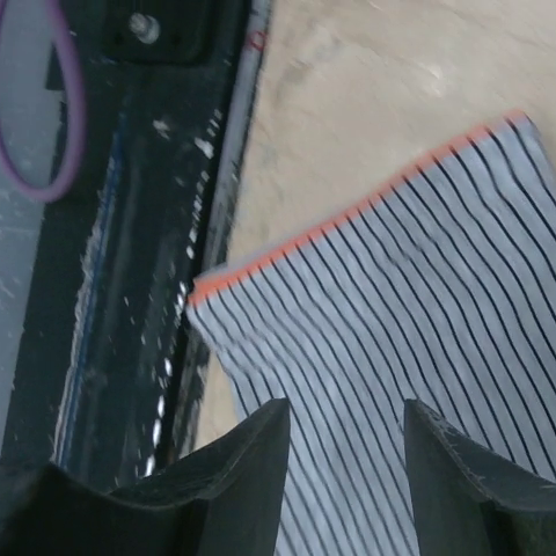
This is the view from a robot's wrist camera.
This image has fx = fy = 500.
Prompt: Is the robot's tool lined up with the grey striped underwear, allowing 0.025 m of error? Return JSON.
Response: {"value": false}

Prompt: How far ahead of the fingertips is the grey striped underwear, measured along the gripper's pointing direction? In metres, please. Round it. Return JSON.
Response: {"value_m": 0.06}

